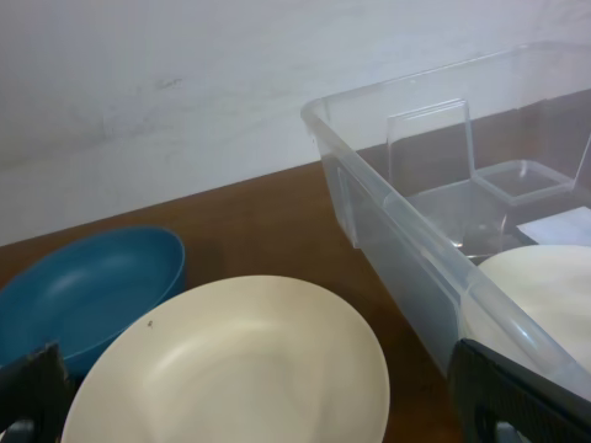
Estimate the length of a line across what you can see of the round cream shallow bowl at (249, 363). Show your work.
Physical span ≈ 19.6 cm
Opposite edges: (99, 359), (383, 359)
Span in pixels = 383 − 99 = 284 px
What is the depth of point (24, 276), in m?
0.43
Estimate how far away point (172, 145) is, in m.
0.58
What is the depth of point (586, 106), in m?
0.38
